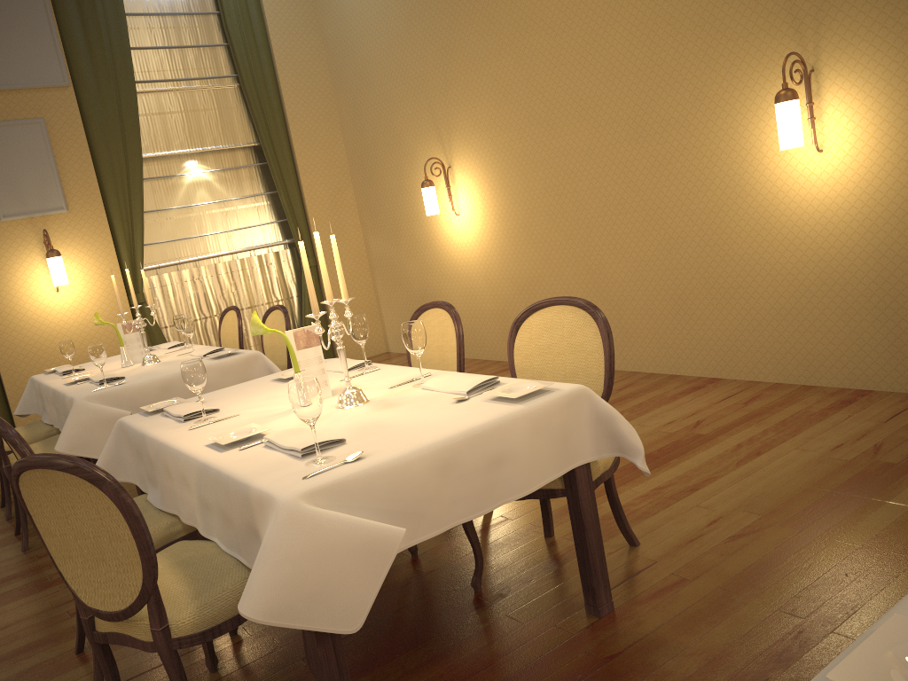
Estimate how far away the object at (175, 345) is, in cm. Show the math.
Edges: (168, 347), (185, 343)
Real size: about 12.6 cm
Apparent size = sqrt((185 - 168)^2 + (347 - 343)^2) = 17 px
Focal length: about 790 px
Distance from the camera = focal length * real size / apparent size = 790 * 12.6 / 17 = 585.5 cm
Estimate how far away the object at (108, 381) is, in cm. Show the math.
Edges: (94, 381), (124, 377)
Real size: about 17.8 cm
Apparent size = sqrt((124 - 94)^2 + (381 - 377)^2) = 30 px
Distance from the camera = focal length * real size / apparent size = 790 * 17.8 / 30 = 468.7 cm
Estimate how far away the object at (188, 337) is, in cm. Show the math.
Edges: (190, 317), (191, 355)
Real size: about 23.7 cm
Apparent size = sqrt((191 - 190)^2 + (355 - 317)^2) = 38 px
Distance from the camera = focal length * real size / apparent size = 790 * 23.7 / 38 = 492.7 cm
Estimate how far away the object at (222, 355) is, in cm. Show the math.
Edges: (205, 356), (243, 349)
Real size: about 22.2 cm
Apparent size = sqrt((243 - 205)^2 + (356 - 349)^2) = 39 px
Distance from the camera = focal length * real size / apparent size = 790 * 22.2 / 39 = 449.7 cm
